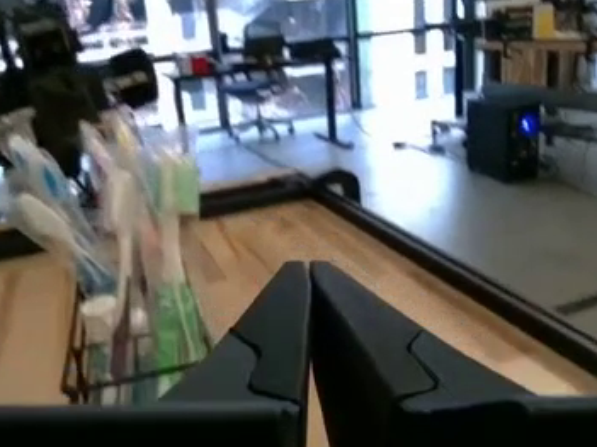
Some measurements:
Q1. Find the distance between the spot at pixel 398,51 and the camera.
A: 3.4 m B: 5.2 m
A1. B

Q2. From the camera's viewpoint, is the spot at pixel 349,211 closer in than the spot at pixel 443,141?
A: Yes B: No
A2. A

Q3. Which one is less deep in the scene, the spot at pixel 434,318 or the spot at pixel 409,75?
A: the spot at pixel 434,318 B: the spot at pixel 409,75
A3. A

